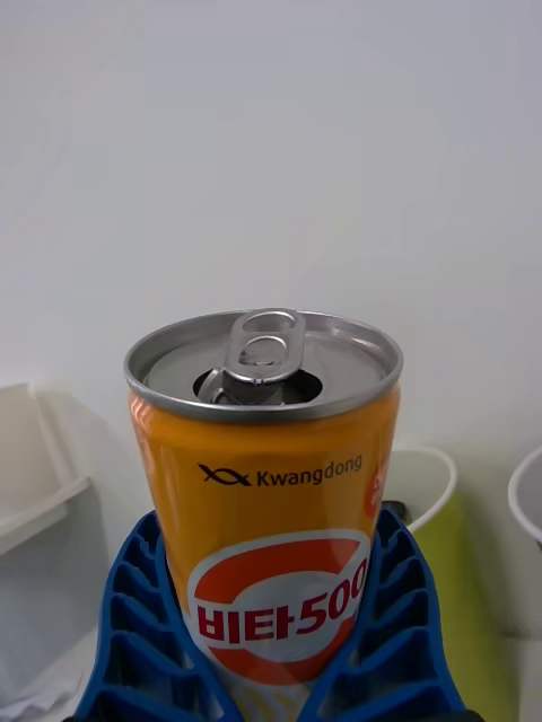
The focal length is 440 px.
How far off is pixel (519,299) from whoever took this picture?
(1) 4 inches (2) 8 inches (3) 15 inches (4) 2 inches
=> (3)
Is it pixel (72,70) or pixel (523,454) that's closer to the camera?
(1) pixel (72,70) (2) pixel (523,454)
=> (2)
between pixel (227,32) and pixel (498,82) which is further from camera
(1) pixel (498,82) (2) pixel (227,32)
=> (2)
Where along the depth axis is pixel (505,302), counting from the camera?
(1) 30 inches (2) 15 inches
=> (2)
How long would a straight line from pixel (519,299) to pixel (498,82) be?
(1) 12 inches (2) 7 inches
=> (2)
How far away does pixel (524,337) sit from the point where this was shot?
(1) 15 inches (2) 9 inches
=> (1)
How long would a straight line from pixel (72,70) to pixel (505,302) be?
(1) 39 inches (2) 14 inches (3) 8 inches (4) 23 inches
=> (4)
